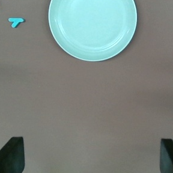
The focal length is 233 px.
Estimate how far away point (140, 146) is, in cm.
62.8
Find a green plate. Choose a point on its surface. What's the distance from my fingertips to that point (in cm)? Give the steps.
Where the fingertips would meet: at (94, 143), depth ~ 16.4 cm
Green plate: at (92, 15), depth ~ 54.1 cm
Ahead = object depth - fingertip depth = 54.1 - 16.4 = 37.7 cm
Right of the fingertips ~ -2.8 cm
Down from the fingertips ~ -16.0 cm
Distance = sqrt(ahead**2 + right**2 + down**2) = sqrt(37.7**2 + (-2.8)**2 + (-16.0)**2) = 41.1 cm
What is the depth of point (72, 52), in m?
0.552
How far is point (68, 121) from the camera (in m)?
0.616
